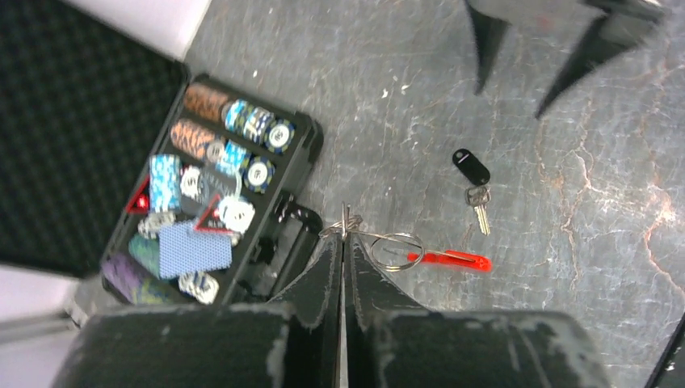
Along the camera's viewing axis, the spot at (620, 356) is 12.4 in out.
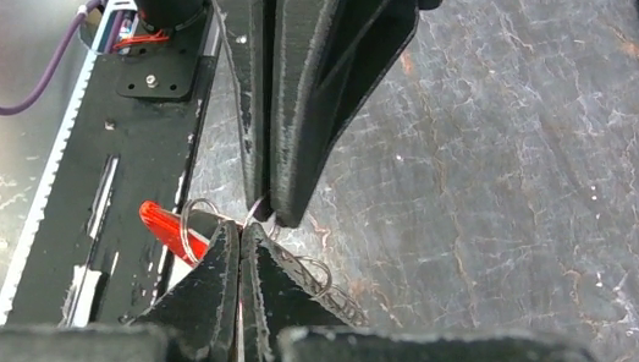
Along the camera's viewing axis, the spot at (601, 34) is 17.6 in out.
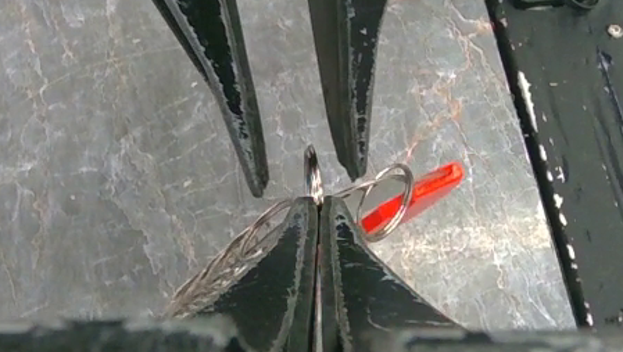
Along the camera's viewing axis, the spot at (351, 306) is 3.3 in out.
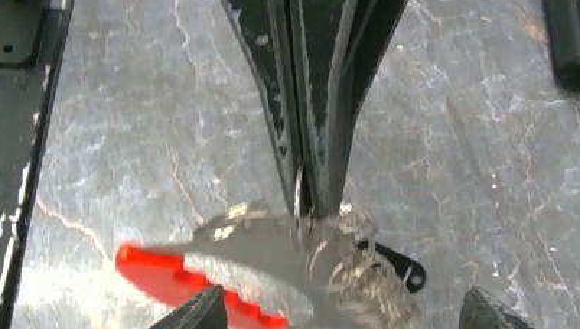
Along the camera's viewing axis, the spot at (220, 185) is 15.8 in out.
